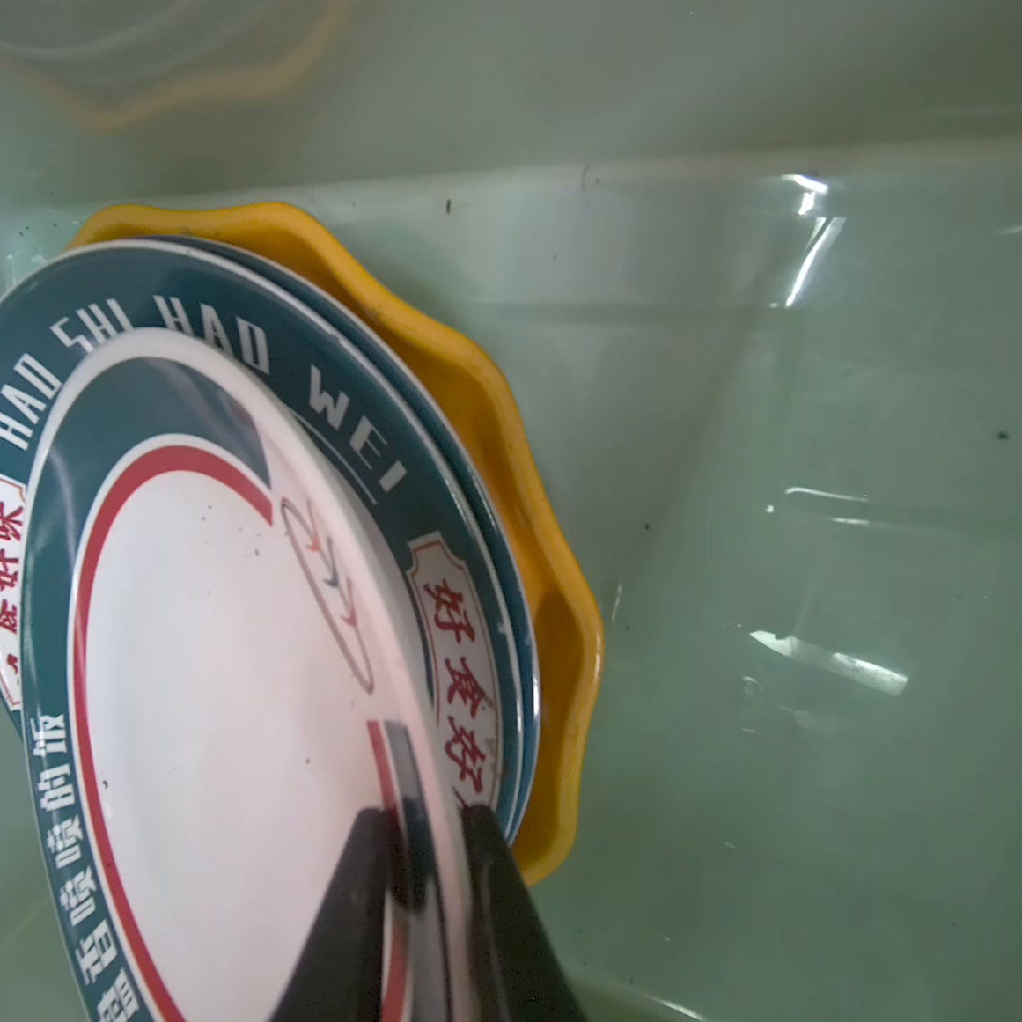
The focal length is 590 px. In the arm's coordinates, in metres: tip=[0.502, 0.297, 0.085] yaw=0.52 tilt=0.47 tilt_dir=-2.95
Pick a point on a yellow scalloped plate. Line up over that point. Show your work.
Yellow scalloped plate: pixel (269, 230)
Spot straight below the gripper: (528, 634)
Gap right in the picture ≈ -0.056 m
Gap up in the picture ≈ 0.089 m
Picture right, in the arm's axes = (cos(yaw), sin(yaw)) = (cos(0.52), sin(0.52)) = (0.868, 0.497)
Picture up, in the arm's axes = (-sin(yaw), cos(yaw)) = (-0.497, 0.868)
Move = gap right × picture right + gap up × picture up = -0.056 × (0.868, 0.497) + 0.089 × (-0.497, 0.868) = (-0.093, 0.049) m
Target = tip + move = (0.502, 0.297) + (-0.093, 0.049) = (0.409, 0.346) m
Length of the move = √((-0.093)² + 0.049²) = 0.105 m
Already lined up (within 0.02 m)? 0.105 ≥ 0.02, so no
